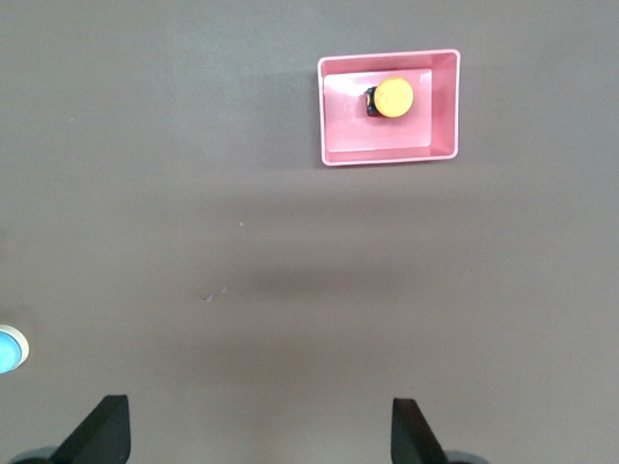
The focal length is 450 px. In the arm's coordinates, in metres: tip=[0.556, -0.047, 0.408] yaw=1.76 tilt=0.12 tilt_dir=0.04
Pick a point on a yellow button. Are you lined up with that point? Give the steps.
Yellow button: at (392, 95)
Spot straight below the gripper: (287, 218)
Offset right in the picture: about 0.109 m
Offset up in the picture: about 0.139 m
Picture right, in the arm's axes = (cos(yaw), sin(yaw)) = (cos(1.76), sin(1.76)) = (-0.188, 0.982)
Picture up, in the arm's axes = (-sin(yaw), cos(yaw)) = (-0.982, -0.188)
Move = offset right * picture right + offset up * picture up = 0.109 * (-0.188, 0.982) + 0.139 * (-0.982, -0.188) = (-0.157, 0.081) m
New position = tip + move = (0.556, -0.047) + (-0.157, 0.081) = (0.399, 0.034) m
Length of the move = sqrt((-0.157)^2 + 0.081^2) = 0.177 m
Lined up (within 0.02 m)? 0.177 >= 0.02, so no
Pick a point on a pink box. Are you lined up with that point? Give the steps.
Pink box: at (356, 138)
Spot straight below the gripper: (287, 218)
Offset right in the picture: about 0.084 m
Offset up in the picture: about 0.098 m
Picture right, in the arm's axes = (cos(yaw), sin(yaw)) = (cos(1.76), sin(1.76)) = (-0.188, 0.982)
Picture up, in the arm's axes = (-sin(yaw), cos(yaw)) = (-0.982, -0.188)
Move = offset right * picture right + offset up * picture up = 0.084 * (-0.188, 0.982) + 0.098 * (-0.982, -0.188) = (-0.112, 0.064) m
New position = tip + move = (0.556, -0.047) + (-0.112, 0.064) = (0.444, 0.017) m
Length of the move = sqrt((-0.112)^2 + 0.064^2) = 0.129 m
Lined up (within 0.02 m)? 0.129 >= 0.02, so no
